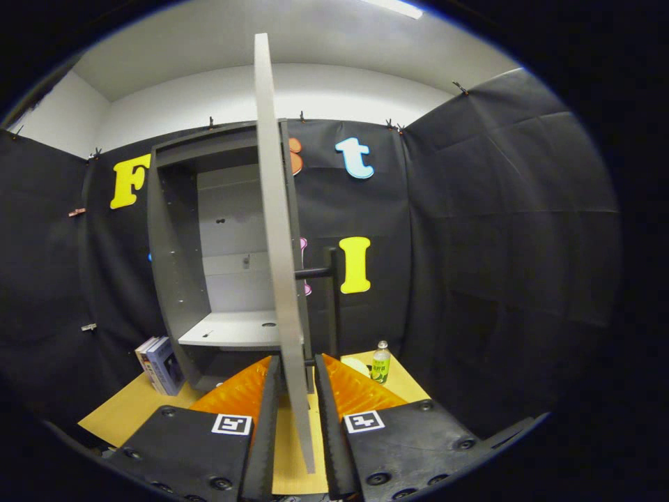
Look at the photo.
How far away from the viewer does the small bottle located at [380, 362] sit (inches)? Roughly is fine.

28 inches.

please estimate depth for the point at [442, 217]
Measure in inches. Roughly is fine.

41 inches.

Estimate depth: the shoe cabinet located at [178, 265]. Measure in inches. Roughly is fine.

22 inches.

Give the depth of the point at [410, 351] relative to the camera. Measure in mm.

1253 millimeters.

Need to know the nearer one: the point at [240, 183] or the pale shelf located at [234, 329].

The pale shelf located at [234, 329].

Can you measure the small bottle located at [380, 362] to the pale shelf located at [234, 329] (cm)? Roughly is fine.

52 centimeters.

